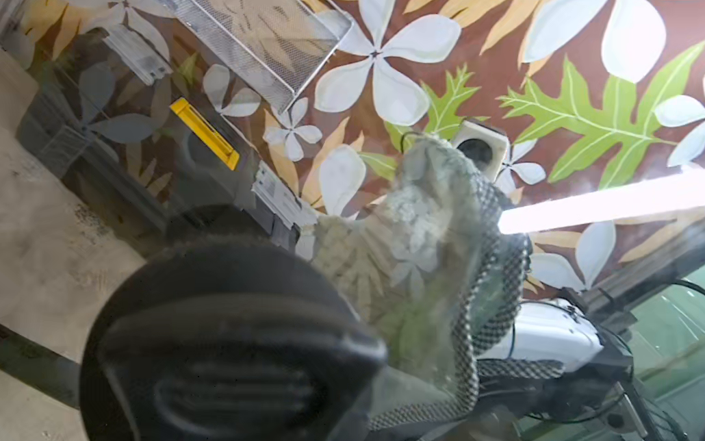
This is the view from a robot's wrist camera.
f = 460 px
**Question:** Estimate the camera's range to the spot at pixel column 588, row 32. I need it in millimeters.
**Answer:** It's roughly 741 millimetres from the lens.

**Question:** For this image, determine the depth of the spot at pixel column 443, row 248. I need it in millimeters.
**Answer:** About 249 millimetres from the camera.

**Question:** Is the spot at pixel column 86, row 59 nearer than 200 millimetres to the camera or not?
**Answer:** no

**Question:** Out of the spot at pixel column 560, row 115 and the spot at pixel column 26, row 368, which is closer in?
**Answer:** That's the spot at pixel column 26, row 368.

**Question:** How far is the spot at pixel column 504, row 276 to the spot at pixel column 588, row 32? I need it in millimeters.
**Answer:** About 613 millimetres.

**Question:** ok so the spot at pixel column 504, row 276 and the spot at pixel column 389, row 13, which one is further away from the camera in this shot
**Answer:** The spot at pixel column 389, row 13 is farther.

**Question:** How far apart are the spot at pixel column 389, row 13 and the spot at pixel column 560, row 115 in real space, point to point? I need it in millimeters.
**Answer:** Just about 290 millimetres.

